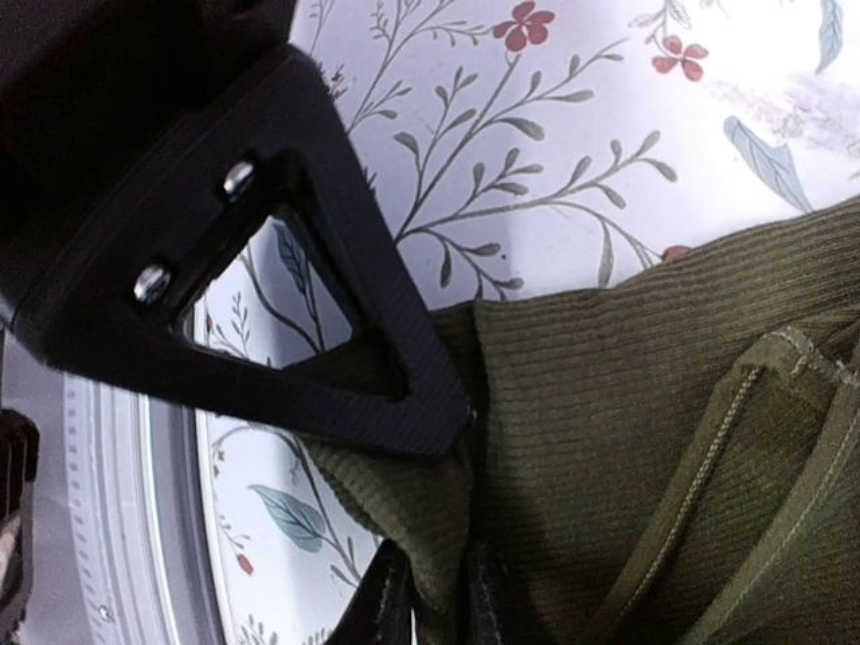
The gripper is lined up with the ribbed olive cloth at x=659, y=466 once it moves 4.1 cm right and 2.9 cm up.
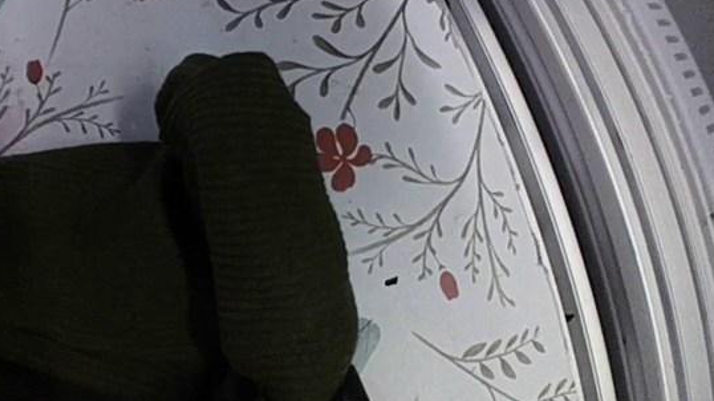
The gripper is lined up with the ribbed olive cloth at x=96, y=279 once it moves 4.6 cm left and 2.3 cm up.
